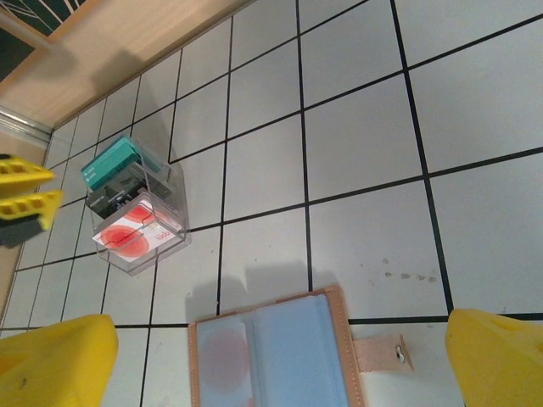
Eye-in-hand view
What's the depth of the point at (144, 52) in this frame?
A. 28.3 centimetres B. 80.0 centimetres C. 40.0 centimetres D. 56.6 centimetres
D
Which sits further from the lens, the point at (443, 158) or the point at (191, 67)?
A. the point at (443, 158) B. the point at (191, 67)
B
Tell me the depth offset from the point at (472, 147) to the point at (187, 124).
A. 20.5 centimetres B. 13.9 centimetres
A
